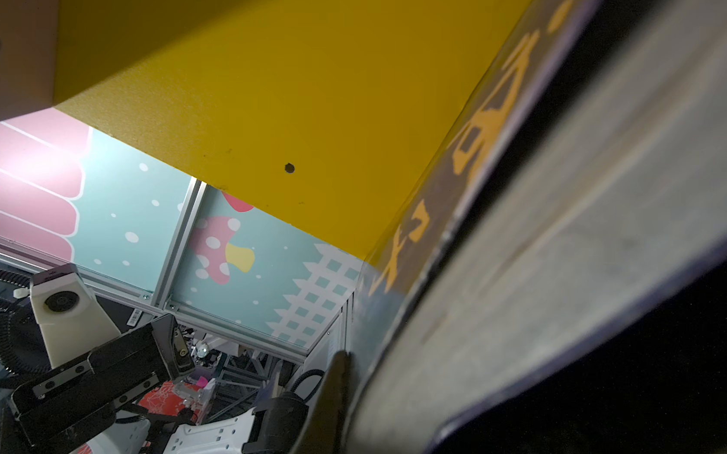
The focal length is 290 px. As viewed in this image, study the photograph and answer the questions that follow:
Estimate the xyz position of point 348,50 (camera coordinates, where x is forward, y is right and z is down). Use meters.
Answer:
(0.143, -0.008, -0.085)

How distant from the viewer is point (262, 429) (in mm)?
463

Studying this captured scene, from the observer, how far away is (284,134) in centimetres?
16.7

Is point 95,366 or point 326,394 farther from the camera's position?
point 95,366

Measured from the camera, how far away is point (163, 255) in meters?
0.707

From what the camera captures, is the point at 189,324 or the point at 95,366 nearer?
the point at 95,366

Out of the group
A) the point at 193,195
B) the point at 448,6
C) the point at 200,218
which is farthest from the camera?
the point at 200,218

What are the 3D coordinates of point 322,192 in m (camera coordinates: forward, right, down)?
(0.187, -0.026, -0.021)

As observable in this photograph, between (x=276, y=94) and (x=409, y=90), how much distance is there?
0.072 metres

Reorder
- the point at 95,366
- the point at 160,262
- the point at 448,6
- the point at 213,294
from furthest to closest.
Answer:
the point at 213,294 → the point at 160,262 → the point at 95,366 → the point at 448,6

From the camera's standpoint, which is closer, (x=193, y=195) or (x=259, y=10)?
(x=259, y=10)

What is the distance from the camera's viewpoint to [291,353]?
86.3cm

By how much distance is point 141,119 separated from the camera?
16.3 cm

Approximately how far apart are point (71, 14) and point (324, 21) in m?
0.120

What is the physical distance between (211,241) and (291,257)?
7.11 inches

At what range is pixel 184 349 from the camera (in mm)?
326

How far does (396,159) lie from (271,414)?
0.455 m

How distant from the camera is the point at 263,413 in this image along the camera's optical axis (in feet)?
1.586

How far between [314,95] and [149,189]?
0.620m

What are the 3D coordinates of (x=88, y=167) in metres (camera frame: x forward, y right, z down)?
(0.591, -0.546, -0.113)

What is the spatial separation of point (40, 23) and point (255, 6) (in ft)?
0.315

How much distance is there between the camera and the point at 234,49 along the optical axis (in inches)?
5.67

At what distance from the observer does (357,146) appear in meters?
0.169
